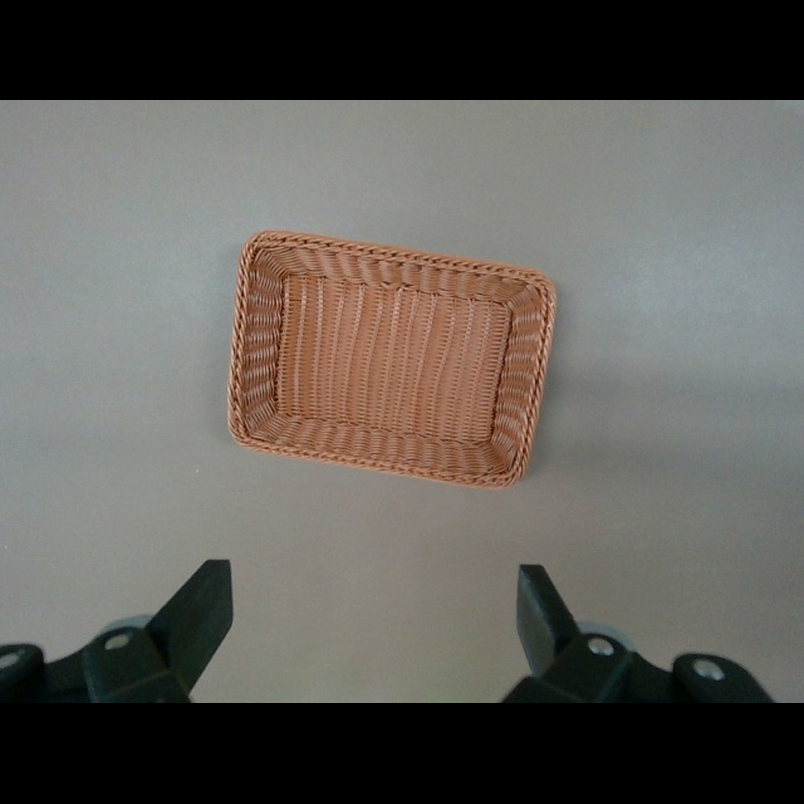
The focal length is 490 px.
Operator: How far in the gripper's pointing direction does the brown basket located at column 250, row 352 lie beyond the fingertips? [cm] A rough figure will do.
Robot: 40 centimeters ahead.
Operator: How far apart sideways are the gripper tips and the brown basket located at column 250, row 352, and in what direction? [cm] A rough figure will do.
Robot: About 17 centimeters left, I think.
